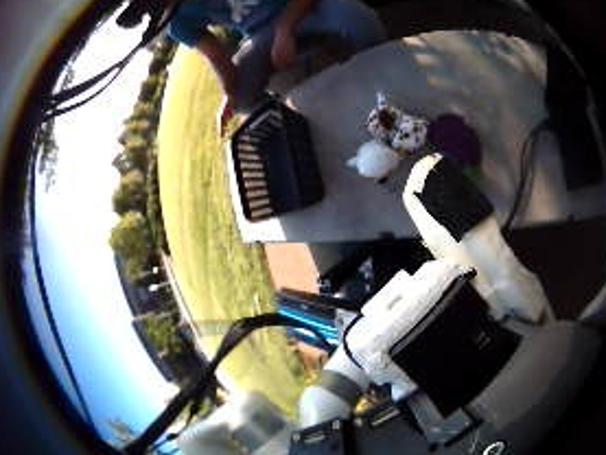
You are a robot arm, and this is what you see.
How far off is the container near (x=274, y=165) from whoever took this picture?
1) 644 mm 2) 339 mm
1) 644 mm
How far off is the purple toy near (x=456, y=138) from whoever took this picture?
1) 653 mm 2) 221 mm 3) 129 mm 4) 380 mm
2) 221 mm
How far off is the dog near (x=388, y=125) from whoever took this picture?
1) 298 mm 2) 212 mm 3) 152 mm 4) 417 mm
1) 298 mm
How far off is the spot at (x=399, y=110) from whoever took this picture?
1) 281 mm 2) 579 mm 3) 1192 mm
1) 281 mm
How far off is the spot at (x=373, y=248) from whoever took this picture?
1) 308 mm 2) 627 mm
2) 627 mm
